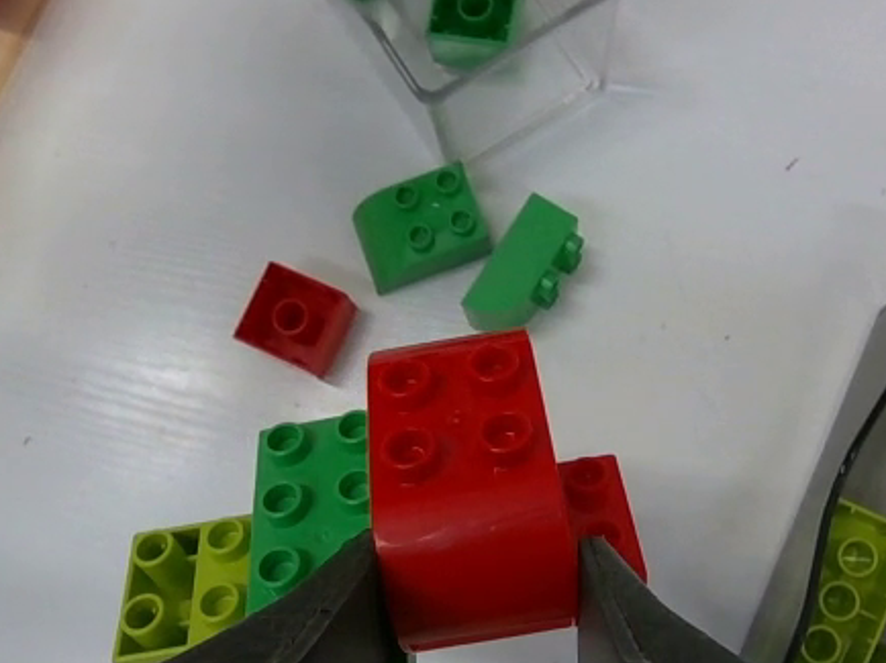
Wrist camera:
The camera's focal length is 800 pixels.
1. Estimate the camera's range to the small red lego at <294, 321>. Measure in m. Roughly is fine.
0.29m
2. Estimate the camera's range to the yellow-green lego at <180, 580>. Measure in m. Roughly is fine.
0.17m
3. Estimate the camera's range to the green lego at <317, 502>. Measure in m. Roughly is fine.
0.17m
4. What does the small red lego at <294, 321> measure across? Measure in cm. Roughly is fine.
4cm
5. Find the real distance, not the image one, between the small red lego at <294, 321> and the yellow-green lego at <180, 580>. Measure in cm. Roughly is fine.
14cm
